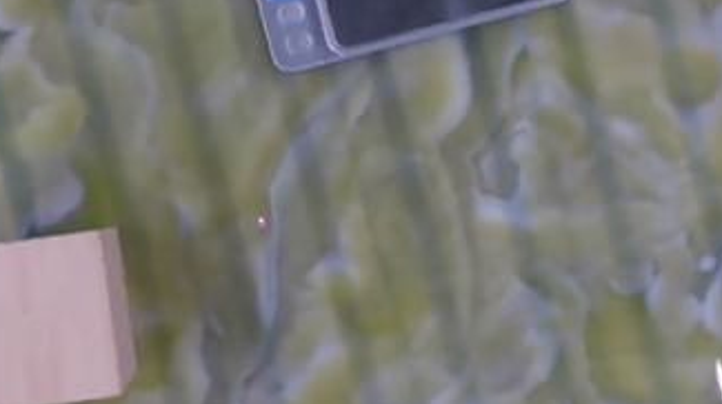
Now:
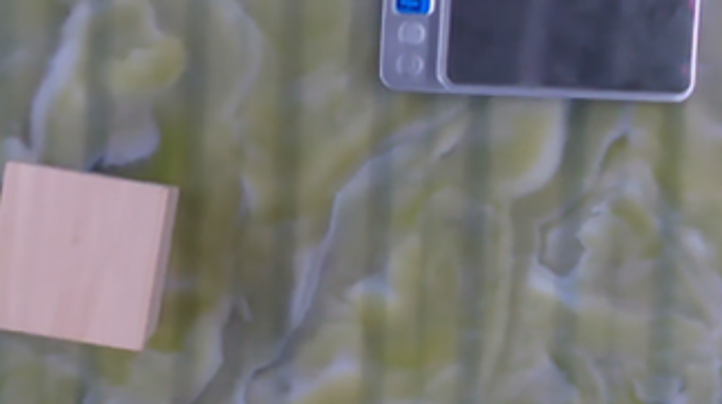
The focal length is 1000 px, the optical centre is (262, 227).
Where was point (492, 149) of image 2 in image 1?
[403, 99]
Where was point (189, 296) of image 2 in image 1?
[159, 328]
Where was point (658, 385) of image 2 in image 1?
[632, 274]
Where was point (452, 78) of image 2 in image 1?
[343, 44]
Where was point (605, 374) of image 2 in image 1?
[577, 279]
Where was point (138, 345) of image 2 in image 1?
[117, 389]
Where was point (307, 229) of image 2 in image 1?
[251, 230]
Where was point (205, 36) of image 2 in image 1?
[96, 76]
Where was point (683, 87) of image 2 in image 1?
out of view
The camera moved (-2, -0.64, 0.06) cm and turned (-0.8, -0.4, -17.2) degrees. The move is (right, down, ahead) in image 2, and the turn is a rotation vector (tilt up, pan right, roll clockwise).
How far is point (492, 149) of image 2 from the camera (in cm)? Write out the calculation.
Same point in image 1: (403, 99)
Lens distortion: small
Without the rotation = (403, 99) rotated by (0.8, 0.4, 17.2) degrees = (444, 133)
Disparity in x = 444 − 492 = -48 px
Pixels from centre = 444 − 262 = 182 px
Depth = (focal length × move right − pixels from centre × move ahead) / disparity = (1000 × (-2) − 182 × 0.06) / (-48) = (-2000 − 10.92) / (-48) = -2010.92 / (-48) = 41.9 cm
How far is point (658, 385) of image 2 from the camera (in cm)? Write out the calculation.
Same point in image 1: (632, 274)
Lens distortion: small
Without the rotation = (632, 274) rotated by (0.8, 0.4, 17.2) degrees = (611, 369)
Disparity in x = 611 − 658 = -47 px
Pixels from centre = 611 − 262 = 349 px
Depth = (focal length × move right − pixels from centre × move ahead) / disparity = (1000 × (-2) − 349 × 0.06) / (-47) = (-2000 − 20.94) / (-47) = -2020.94 / (-47) = 43.0 cm
